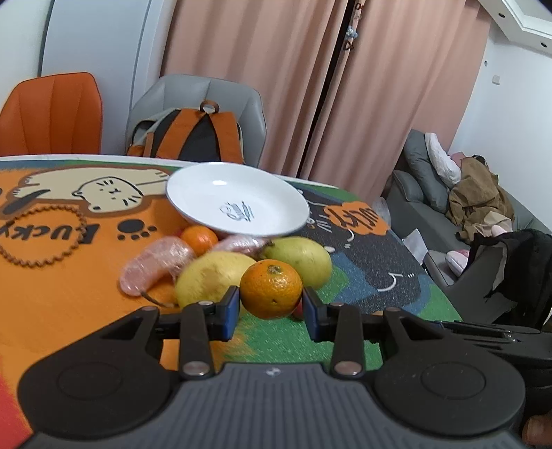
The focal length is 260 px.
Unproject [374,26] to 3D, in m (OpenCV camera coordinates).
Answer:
(0.642, -1.286, 1.222)

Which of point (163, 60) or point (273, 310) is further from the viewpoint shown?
point (163, 60)

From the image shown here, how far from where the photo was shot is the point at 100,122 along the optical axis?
744 millimetres

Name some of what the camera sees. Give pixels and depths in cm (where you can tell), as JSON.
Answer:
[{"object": "sofa", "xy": [427, 221], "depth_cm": 158.8}, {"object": "empty white plate", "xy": [236, 198], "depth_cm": 40.8}, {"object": "orange chair", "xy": [52, 113]}, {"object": "backpack", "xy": [195, 133], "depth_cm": 70.2}, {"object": "orange mandarin", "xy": [270, 289], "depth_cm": 13.5}]

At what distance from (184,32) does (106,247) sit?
4.561 feet

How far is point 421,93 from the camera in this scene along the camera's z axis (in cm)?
160.9

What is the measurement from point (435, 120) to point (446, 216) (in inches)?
33.74

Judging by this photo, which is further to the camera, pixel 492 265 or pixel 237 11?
pixel 237 11

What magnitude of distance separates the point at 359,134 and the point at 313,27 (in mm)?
805

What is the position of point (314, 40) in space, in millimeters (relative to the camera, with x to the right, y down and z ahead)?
(230, -1086, 1238)

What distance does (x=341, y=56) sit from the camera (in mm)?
1330

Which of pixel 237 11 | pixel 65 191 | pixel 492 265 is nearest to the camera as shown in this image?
pixel 65 191

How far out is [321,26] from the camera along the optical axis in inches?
46.54

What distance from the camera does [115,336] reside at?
0.071m

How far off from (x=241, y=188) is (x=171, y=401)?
39.5 cm

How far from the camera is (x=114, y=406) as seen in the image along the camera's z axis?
39 millimetres

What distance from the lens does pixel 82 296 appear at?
0.621 feet

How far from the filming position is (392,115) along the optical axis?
1663 millimetres
